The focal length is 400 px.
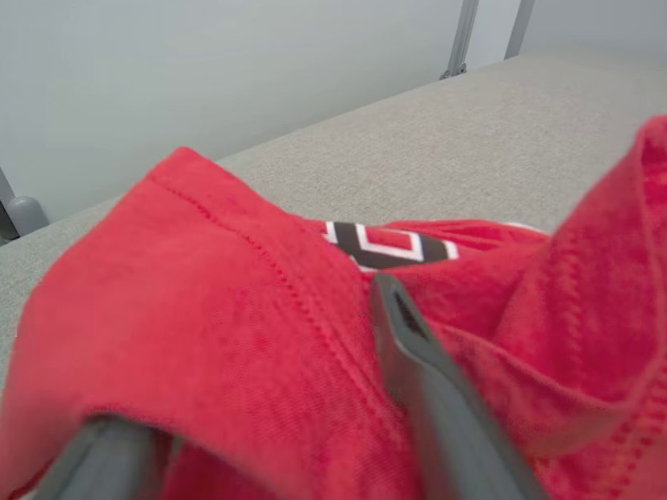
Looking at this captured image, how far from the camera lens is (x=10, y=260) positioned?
0.851 ft

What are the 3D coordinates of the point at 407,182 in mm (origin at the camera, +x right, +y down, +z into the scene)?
(56, -51, 308)

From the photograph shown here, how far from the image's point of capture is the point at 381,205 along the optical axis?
28.3 cm

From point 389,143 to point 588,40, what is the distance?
730 mm

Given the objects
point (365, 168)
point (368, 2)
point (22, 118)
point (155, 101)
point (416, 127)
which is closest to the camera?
point (365, 168)

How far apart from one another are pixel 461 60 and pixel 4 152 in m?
1.032

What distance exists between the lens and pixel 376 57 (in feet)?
2.832

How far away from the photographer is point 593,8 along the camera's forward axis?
0.796 m

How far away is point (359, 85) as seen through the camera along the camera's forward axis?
2.862ft

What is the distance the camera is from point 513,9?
900 mm

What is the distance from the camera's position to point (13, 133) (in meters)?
0.452

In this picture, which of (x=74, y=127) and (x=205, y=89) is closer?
(x=74, y=127)

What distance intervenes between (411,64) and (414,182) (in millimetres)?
774

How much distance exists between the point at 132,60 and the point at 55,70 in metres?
0.100

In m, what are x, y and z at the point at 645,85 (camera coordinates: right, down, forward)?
(0.406, -0.215, 0.536)

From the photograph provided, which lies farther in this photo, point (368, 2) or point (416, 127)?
point (368, 2)

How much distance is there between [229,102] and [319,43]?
0.212m

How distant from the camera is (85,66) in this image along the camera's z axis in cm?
47.7

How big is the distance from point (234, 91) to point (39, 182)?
330 millimetres

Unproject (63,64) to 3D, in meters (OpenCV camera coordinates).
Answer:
(-0.334, -0.232, 0.458)

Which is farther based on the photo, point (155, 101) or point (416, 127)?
point (155, 101)

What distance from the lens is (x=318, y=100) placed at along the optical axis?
80.6 centimetres

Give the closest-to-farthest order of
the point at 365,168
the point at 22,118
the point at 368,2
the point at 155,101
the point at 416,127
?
the point at 365,168
the point at 416,127
the point at 22,118
the point at 155,101
the point at 368,2
